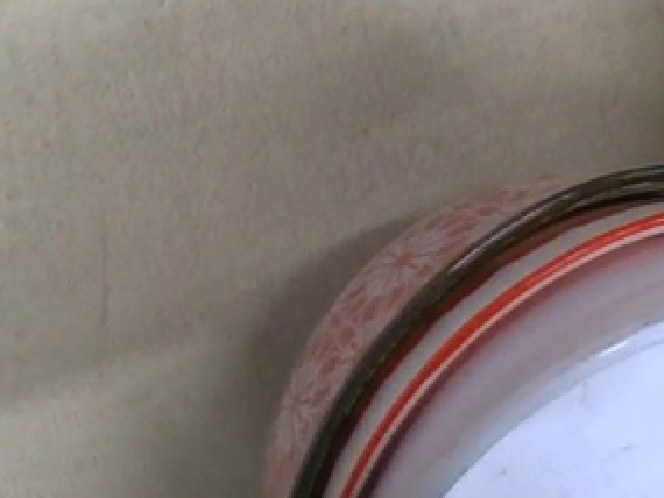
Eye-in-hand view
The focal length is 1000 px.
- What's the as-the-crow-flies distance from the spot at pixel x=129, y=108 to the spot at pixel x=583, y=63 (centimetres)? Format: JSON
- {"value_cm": 8.6}
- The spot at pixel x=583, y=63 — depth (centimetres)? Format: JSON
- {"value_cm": 19.4}
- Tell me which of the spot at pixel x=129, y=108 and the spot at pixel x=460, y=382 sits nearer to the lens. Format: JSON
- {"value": "spot at pixel x=460, y=382"}
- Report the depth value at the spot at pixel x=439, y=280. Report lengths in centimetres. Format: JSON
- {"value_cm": 12.6}
